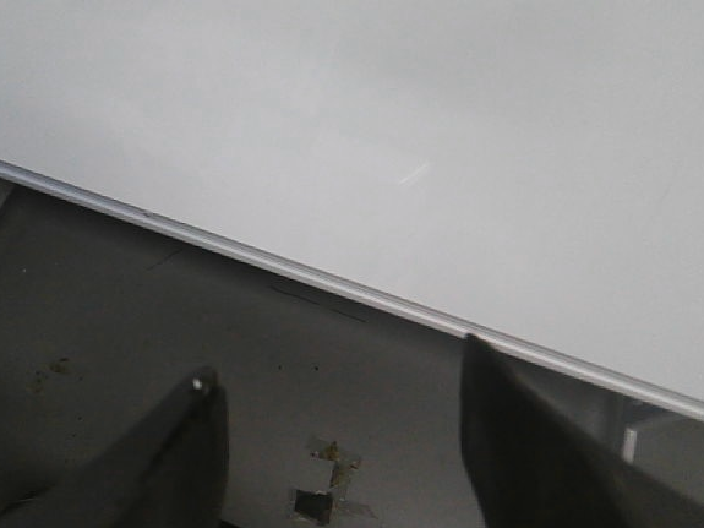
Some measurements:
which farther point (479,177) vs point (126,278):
point (126,278)
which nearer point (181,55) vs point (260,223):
point (181,55)
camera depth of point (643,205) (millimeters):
367
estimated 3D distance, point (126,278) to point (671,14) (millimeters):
1107
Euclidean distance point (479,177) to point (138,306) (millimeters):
958
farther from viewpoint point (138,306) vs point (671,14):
point (138,306)
